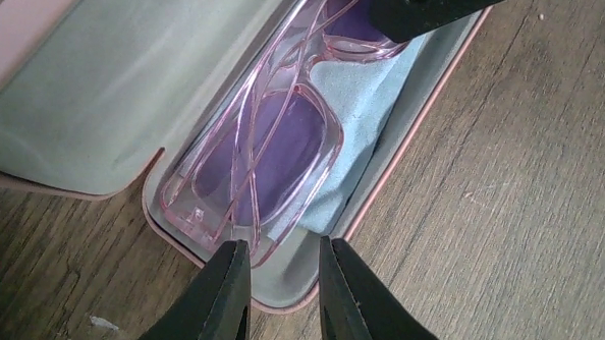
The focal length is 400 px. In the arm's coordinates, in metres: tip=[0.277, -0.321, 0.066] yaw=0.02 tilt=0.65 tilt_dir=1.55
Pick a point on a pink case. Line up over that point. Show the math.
Pink case: at (12, 35)
Spot straight below the gripper: (282, 243)
Gap right in the picture ≈ -0.057 m
Gap up in the picture ≈ 0.049 m
Picture right, in the arm's axes = (cos(yaw), sin(yaw)) = (cos(0.02), sin(0.02)) = (1.000, 0.020)
Picture up, in the arm's axes = (-sin(yaw), cos(yaw)) = (-0.020, 1.000)
Move = gap right * picture right + gap up * picture up = -0.057 * (1.000, 0.020) + 0.049 * (-0.020, 1.000) = (-0.058, 0.048) m
New position = tip + move = (0.277, -0.321) + (-0.058, 0.048) = (0.219, -0.273) m
Length of the move = sqrt((-0.058)^2 + 0.048^2) = 0.075 m
Lined up before the move (within 0.02 m)? 0.075 >= 0.02, so no
